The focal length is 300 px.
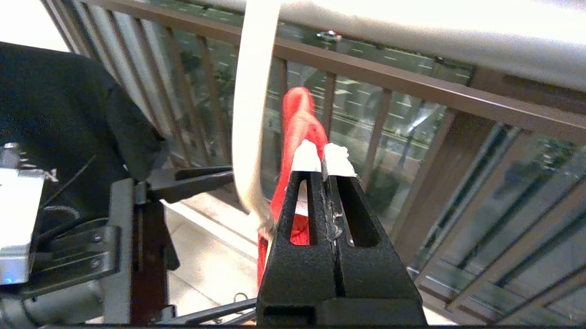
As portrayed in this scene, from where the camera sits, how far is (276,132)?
0.908m

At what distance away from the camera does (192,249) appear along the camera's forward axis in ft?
4.709

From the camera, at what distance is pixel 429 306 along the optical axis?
105.3cm

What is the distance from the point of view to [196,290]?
4.350ft

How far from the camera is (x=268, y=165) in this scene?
107.6 centimetres

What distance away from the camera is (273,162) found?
104.6cm

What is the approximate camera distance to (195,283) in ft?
4.392

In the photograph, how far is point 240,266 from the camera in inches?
53.56
